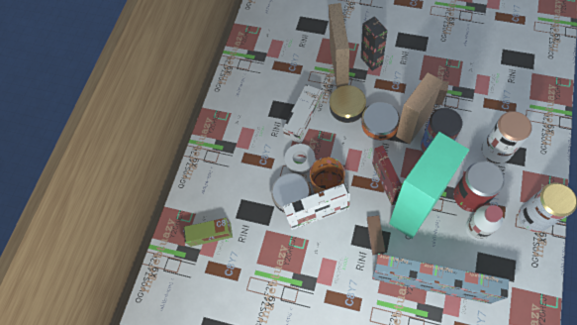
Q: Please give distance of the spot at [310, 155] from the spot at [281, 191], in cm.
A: 11.0 cm.
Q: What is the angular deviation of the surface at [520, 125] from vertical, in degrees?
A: 90 degrees.
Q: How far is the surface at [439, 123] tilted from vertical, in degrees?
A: 90 degrees.
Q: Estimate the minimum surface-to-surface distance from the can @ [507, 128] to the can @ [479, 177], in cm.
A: 5.7 cm.
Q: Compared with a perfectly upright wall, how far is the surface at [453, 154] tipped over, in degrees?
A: 90 degrees.
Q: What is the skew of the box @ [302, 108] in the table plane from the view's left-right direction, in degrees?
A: 64 degrees.
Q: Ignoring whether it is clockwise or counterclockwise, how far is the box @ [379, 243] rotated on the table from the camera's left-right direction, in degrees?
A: 85 degrees.
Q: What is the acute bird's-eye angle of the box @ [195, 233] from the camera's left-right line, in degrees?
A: 11 degrees.
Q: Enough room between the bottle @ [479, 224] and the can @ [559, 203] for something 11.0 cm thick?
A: Nope.
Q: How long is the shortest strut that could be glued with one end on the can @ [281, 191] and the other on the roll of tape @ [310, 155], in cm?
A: 1.0 cm.
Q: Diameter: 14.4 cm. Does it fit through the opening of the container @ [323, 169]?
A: Nope.
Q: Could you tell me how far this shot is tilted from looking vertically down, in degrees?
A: 24 degrees.
